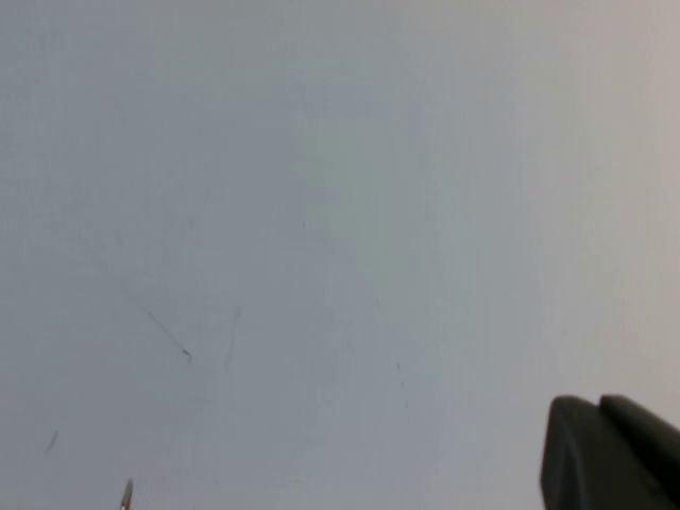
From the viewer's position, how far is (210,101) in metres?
0.549

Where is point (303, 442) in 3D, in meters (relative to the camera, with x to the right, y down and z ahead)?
(-0.033, 0.167, 0.620)

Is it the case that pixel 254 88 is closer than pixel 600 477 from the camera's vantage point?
No

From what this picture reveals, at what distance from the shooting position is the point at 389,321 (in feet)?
1.975

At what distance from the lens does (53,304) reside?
22.39 inches

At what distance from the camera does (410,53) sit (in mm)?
565

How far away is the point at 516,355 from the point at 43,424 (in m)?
0.447

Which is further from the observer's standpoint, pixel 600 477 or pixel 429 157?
pixel 429 157

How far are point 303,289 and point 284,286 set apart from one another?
18 mm

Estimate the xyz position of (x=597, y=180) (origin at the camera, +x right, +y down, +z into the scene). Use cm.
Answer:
(24.2, -8.3, 60.6)

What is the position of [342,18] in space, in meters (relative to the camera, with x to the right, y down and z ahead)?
(0.004, -0.214, 0.554)

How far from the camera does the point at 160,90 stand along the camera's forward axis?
0.543m

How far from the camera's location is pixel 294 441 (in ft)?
2.031

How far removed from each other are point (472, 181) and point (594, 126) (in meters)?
0.124

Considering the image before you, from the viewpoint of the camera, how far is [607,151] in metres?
0.603

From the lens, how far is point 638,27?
0.589m

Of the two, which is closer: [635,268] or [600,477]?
[600,477]

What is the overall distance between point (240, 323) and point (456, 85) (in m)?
0.288

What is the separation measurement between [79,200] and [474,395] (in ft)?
1.325

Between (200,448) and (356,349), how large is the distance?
0.575ft

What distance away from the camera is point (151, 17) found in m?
0.533
